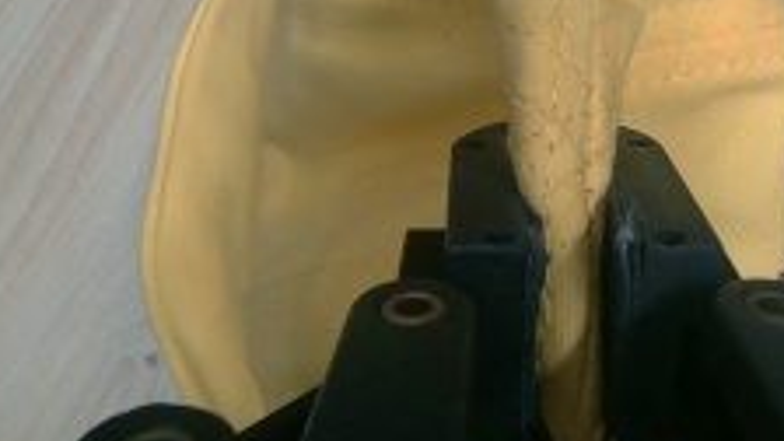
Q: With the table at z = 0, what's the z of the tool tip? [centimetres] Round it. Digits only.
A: 14
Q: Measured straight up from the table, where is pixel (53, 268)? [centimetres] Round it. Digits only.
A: 0
